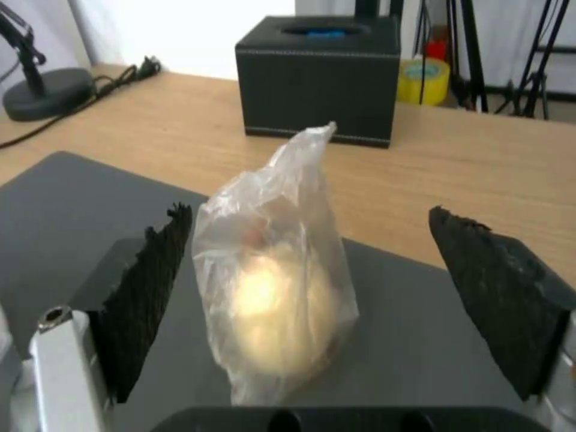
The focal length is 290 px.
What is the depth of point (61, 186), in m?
0.375
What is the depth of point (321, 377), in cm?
21.3
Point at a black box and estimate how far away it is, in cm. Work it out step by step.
Position in the image: (312, 71)
Edge pixels: (239, 82), (396, 82)
Span in pixels = 396 - 239 = 157 px
Physical span: about 19.7 cm
Depth = focal length * physical span / span in pixels = 290 * 19.7 / 157 = 36.4 cm
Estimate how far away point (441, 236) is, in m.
0.118
